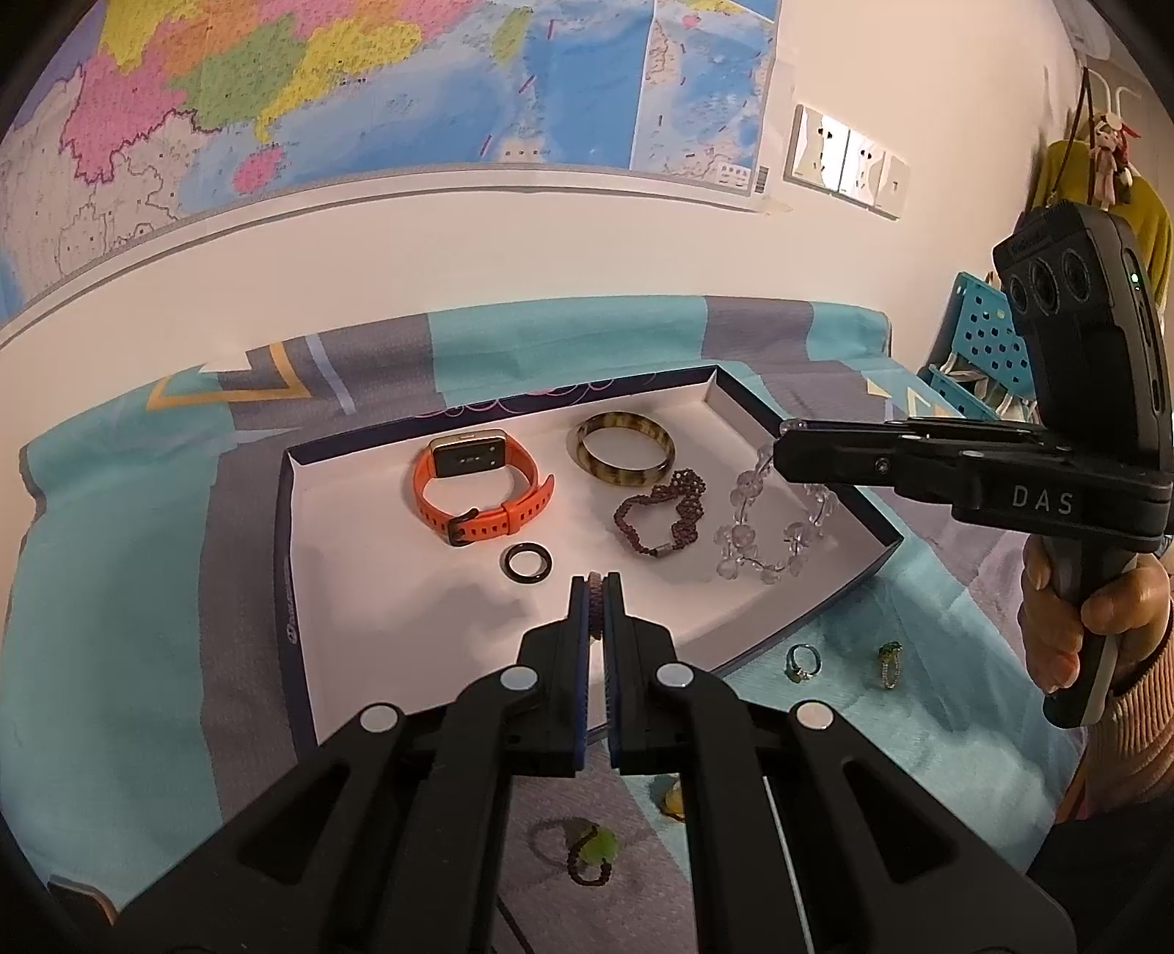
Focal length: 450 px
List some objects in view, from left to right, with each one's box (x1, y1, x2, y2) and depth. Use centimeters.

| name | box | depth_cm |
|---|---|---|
| white shallow box | [275, 367, 902, 751] | 18.0 |
| orange smart watch | [413, 429, 554, 547] | 24.1 |
| green jeweled ring | [567, 824, 619, 886] | 11.4 |
| brown bangle | [574, 412, 675, 487] | 25.6 |
| green jeweled ring | [878, 641, 902, 690] | 18.0 |

